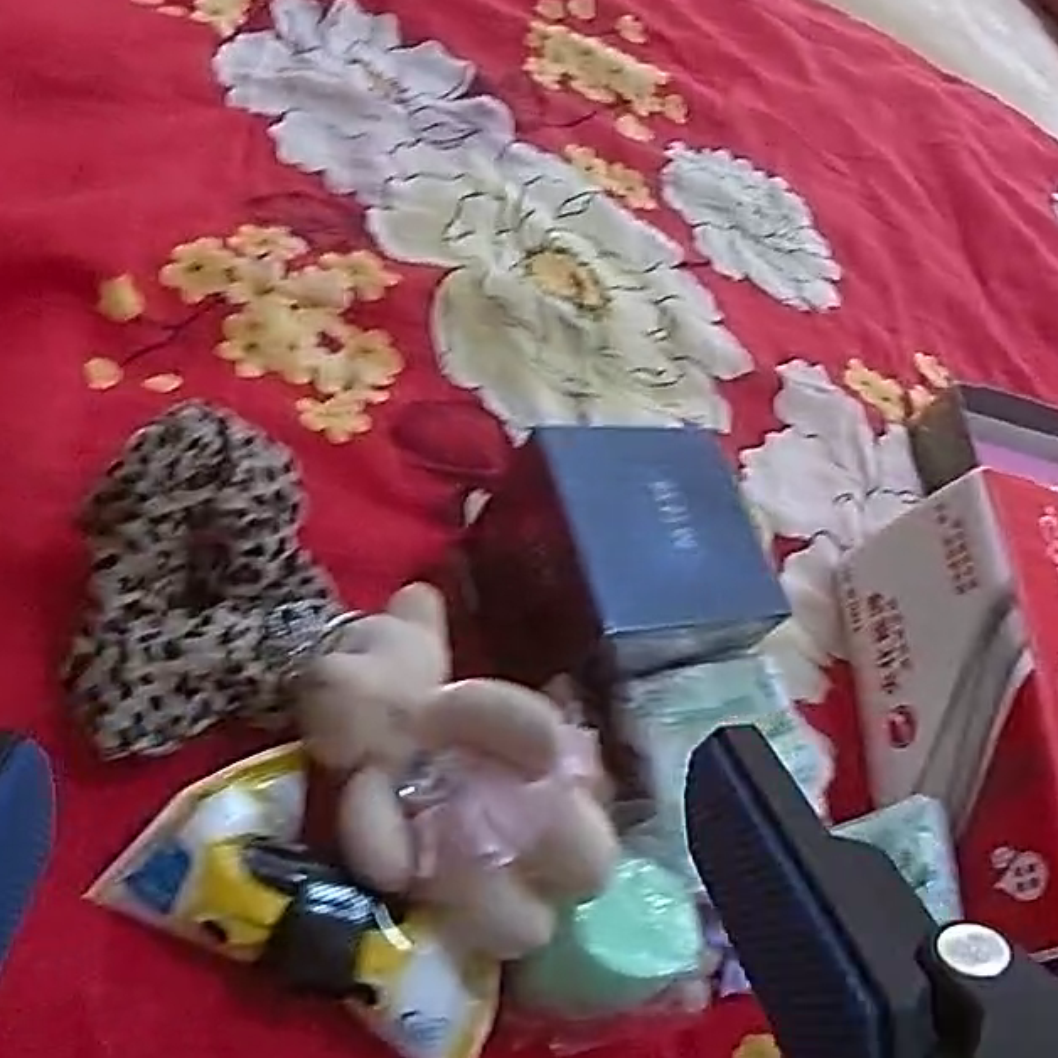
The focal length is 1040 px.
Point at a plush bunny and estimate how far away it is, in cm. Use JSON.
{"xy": [475, 814], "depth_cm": 24.7}
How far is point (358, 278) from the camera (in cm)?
39.9
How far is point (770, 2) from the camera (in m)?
0.644
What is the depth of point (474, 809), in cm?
24.7
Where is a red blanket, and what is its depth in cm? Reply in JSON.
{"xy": [138, 152], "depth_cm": 40.3}
